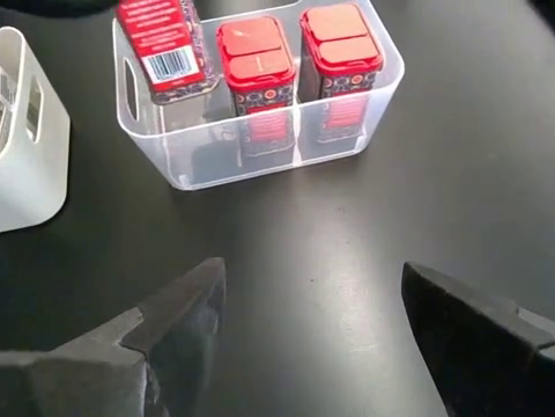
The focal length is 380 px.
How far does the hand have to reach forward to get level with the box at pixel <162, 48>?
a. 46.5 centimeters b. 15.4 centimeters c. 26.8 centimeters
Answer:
b
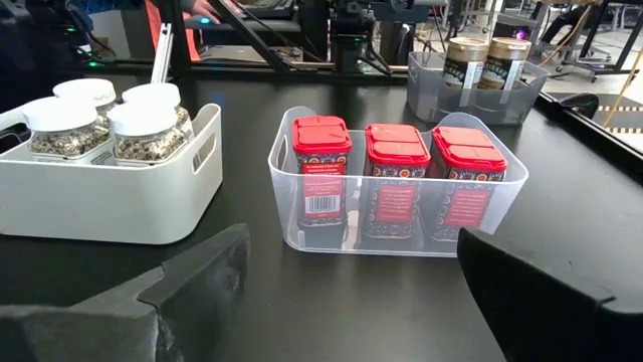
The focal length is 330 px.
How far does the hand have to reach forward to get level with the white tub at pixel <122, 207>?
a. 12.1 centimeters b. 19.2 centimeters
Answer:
a
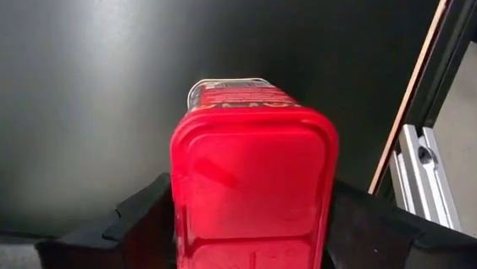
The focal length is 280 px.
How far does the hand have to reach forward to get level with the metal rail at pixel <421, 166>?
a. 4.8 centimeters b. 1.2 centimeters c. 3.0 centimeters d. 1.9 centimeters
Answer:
a
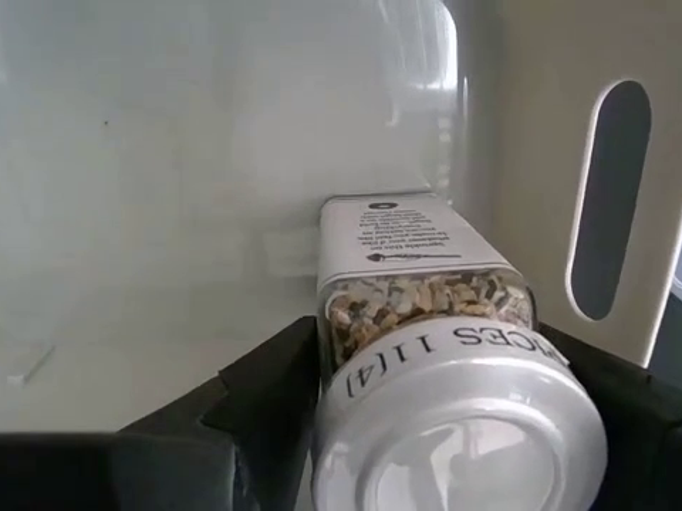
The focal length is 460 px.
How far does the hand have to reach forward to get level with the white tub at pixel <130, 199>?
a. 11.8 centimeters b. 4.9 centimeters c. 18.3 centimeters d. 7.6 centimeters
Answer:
b
